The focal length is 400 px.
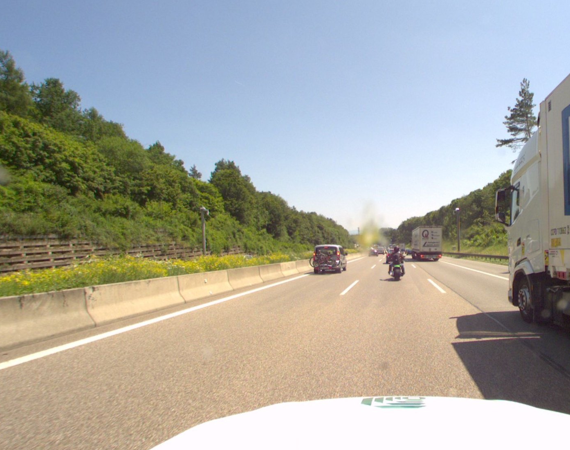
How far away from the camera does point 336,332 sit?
23.8 feet

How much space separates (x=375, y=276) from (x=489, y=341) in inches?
622

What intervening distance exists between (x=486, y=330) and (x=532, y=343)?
42.9 inches

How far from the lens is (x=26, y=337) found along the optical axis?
7.94 metres

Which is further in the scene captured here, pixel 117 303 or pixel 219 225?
pixel 219 225

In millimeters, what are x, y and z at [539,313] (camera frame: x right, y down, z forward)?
(4534, 1561, 6164)

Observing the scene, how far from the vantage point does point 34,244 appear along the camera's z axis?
38883mm

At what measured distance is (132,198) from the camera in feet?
200

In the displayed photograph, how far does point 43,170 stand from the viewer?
47722mm

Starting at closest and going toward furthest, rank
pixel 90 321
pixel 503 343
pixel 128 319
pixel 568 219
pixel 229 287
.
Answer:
pixel 568 219, pixel 503 343, pixel 90 321, pixel 128 319, pixel 229 287

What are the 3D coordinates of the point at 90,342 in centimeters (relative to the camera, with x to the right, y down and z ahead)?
(-320, 205, 791)

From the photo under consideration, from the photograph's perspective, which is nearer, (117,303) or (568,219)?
(568,219)

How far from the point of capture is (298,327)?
7914mm

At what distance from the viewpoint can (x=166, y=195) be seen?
6767 cm

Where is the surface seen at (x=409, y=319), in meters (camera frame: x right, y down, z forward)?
(2.67, 1.99, 8.02)

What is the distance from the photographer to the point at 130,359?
6.39 metres

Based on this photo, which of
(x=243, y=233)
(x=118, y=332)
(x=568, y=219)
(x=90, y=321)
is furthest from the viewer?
(x=243, y=233)

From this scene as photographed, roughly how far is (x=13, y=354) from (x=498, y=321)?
27.1 feet

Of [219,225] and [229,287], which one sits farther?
[219,225]

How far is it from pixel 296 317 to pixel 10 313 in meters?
4.85

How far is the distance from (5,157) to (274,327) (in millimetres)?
44270

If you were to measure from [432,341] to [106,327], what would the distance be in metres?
6.75

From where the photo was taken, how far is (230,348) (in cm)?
659
